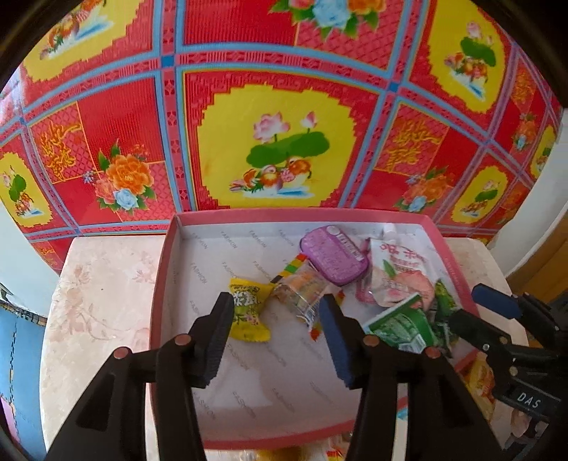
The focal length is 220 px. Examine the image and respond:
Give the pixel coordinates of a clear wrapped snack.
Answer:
(302,294)

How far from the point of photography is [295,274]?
0.526 ft

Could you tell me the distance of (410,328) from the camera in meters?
0.122

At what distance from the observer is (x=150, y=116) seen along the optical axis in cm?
10.9

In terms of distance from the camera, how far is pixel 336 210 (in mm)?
198

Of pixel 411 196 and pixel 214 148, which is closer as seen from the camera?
pixel 214 148

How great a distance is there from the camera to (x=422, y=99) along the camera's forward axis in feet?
0.364

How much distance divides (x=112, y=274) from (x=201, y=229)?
99mm

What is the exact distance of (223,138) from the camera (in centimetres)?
13.3

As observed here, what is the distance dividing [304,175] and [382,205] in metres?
0.095

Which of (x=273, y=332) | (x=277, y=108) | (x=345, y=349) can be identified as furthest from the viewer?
(x=273, y=332)

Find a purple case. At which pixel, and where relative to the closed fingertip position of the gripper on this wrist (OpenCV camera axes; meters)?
(333, 255), offset (0.050, -0.022, 0.048)

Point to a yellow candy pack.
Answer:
(248, 312)

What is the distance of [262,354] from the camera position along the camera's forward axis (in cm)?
13.8

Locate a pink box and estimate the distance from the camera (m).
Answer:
(162, 279), 0.138 m

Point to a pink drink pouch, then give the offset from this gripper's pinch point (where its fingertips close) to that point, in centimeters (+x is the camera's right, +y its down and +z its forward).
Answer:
(397, 273), offset (10.4, -0.7, 3.1)

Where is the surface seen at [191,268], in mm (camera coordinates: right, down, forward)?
(-71, 23, 174)

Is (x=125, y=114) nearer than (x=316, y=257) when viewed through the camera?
Yes

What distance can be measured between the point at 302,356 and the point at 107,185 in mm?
210

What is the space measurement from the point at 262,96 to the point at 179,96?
0.175 ft

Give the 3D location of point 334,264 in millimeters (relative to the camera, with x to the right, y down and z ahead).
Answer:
(49, 20, 174)

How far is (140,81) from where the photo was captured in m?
0.087
